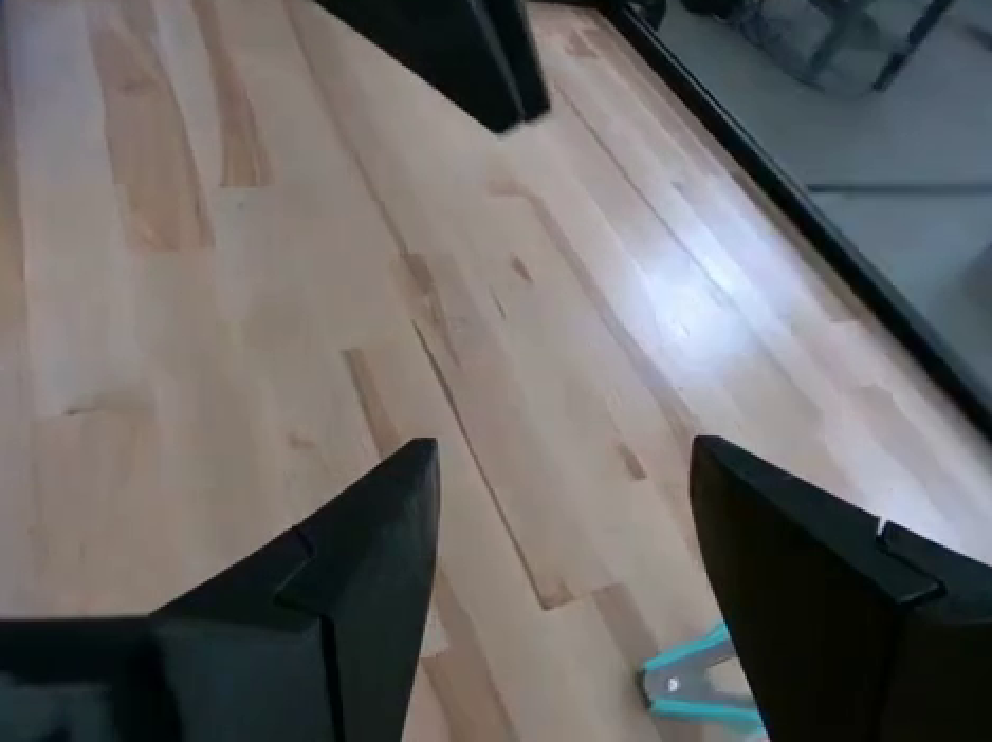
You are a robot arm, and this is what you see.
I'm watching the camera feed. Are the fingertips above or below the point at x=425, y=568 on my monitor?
above
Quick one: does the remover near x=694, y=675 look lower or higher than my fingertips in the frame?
lower
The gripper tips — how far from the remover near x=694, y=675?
about 21.8cm
